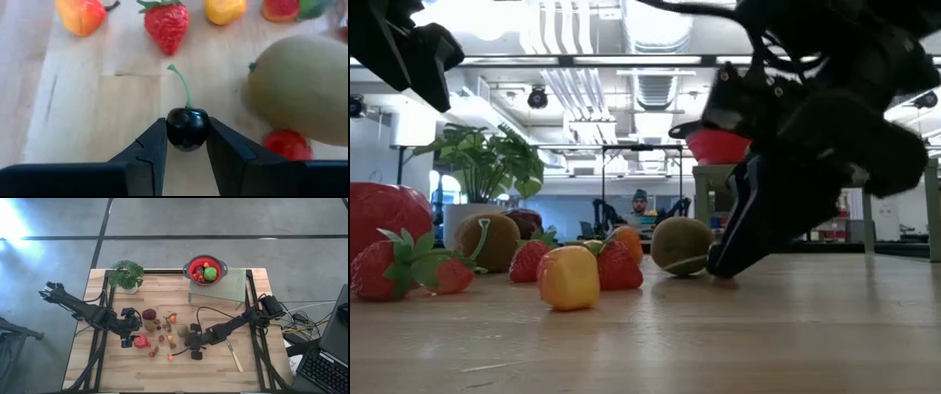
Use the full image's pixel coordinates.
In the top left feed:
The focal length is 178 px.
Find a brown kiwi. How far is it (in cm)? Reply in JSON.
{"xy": [300, 87], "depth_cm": 8.4}
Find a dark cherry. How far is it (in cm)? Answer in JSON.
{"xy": [187, 127], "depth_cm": 9.4}
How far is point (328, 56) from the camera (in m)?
0.085
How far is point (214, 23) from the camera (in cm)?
14.2
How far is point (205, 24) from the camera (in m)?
0.141
